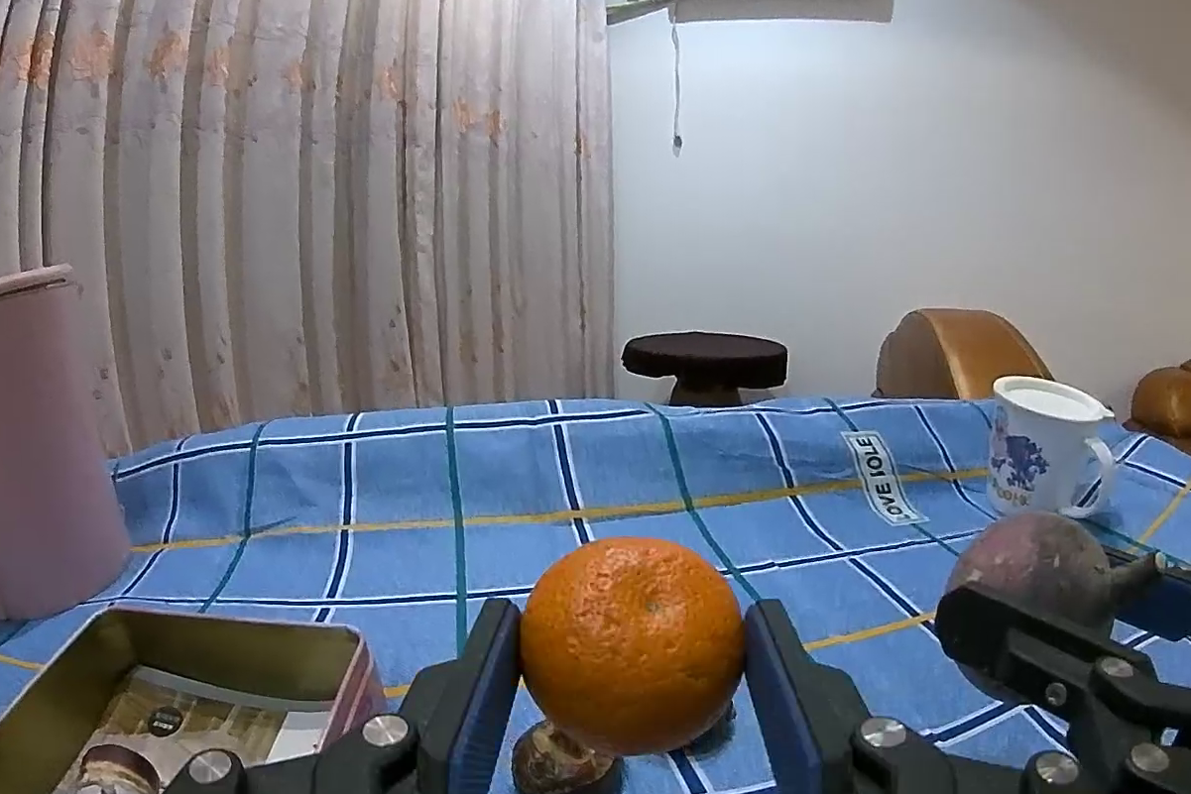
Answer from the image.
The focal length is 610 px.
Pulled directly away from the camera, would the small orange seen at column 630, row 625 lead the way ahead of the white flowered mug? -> no
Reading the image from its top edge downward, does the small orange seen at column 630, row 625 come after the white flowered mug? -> yes
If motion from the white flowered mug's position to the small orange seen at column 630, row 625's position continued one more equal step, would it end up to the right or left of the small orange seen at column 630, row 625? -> left
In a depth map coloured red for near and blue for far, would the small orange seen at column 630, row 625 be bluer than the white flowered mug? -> no
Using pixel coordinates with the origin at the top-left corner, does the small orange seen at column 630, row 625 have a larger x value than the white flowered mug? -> no
